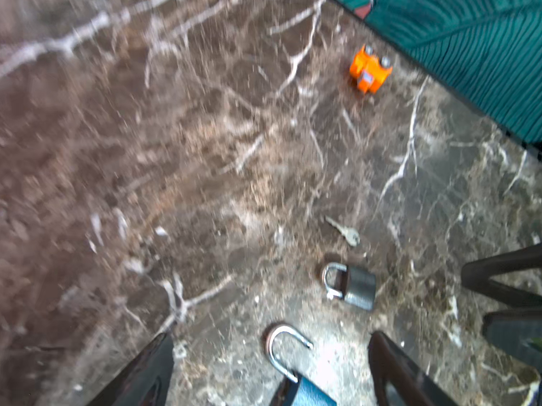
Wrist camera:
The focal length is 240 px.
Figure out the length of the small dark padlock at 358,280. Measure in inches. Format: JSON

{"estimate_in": 1.9}

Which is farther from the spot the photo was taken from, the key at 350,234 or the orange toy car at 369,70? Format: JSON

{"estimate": "orange toy car"}

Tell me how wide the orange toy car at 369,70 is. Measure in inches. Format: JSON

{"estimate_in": 1.7}

